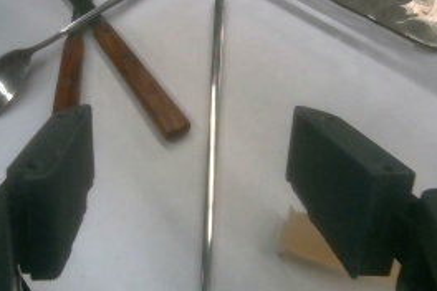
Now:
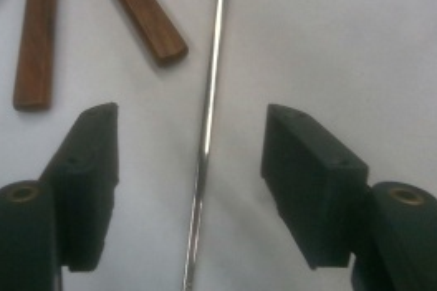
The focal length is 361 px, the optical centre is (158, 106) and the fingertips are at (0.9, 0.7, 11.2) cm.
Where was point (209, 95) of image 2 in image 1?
[210, 162]
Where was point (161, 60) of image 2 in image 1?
[168, 134]
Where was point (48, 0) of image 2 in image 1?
[74, 92]
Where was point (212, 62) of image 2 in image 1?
[210, 134]
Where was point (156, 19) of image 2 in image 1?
[162, 101]
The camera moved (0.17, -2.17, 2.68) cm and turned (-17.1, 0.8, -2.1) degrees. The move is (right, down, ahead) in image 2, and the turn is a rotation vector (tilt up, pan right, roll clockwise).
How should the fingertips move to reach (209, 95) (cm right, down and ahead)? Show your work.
Same point in image 1: (210, 162)
Lens distortion: small
Without the rotation = (210, 162) rotated by (17.1, -0.8, 2.1) degrees = (205, 55)
Parallax in y = 55 - 95 = -40 px
Pixels from centre = 55 - 106 = -51 px
Depth = (focal length * move down - pixels from centre * move ahead) / parallax = (361 * (-2.17) - (-51) * 2.68) / (-40) = (-783.37 - (-136.68)) / (-40) = -646.69 / (-40) = 16.2 cm
Right of the camera = (x - centre x) * depth / focal length = (209 - 158) * 16.2 / 361 = 2.3 cm
Down from the camera = (y - centre y) * depth / focal length = (95 - 106) * 16.2 / 361 = -0.5 cm
From the fingertips = (right, down, depth) - fingertips = (2.3, -0.5, 16.2) - (0.9, 0.7, 11.2) = (1.4, -1.2, 5.0) cm
Would the fingertips close on that exact spot? no
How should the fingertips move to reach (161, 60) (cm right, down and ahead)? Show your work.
Same point in image 1: (168, 134)
Lens distortion: small
Without the rotation = (168, 134) rotated by (17.1, -0.8, 2.1) degrees = (164, 25)
Parallax in y = 25 - 60 = -35 px
Pixels from centre = 25 - 106 = -81 px
Depth = (focal length * move down - pixels from centre * move ahead) / parallax = (361 * (-2.17) - (-81) * 2.68) / (-35) = (-783.37 - (-217.08)) / (-35) = -566.29 / (-35) = 16.2 cm
Right of the camera = (x - centre x) * depth / focal length = (161 - 158) * 16.2 / 361 = 0.1 cm
Down from the camera = (y - centre y) * depth / focal length = (60 - 106) * 16.2 / 361 = -2.1 cm
From the fingertips = (right, down, depth) - fingertips = (0.1, -2.1, 16.2) - (0.9, 0.7, 11.2) = (-0.8, -2.8, 5.0) cm
Would the fingertips close on that exact spot? no
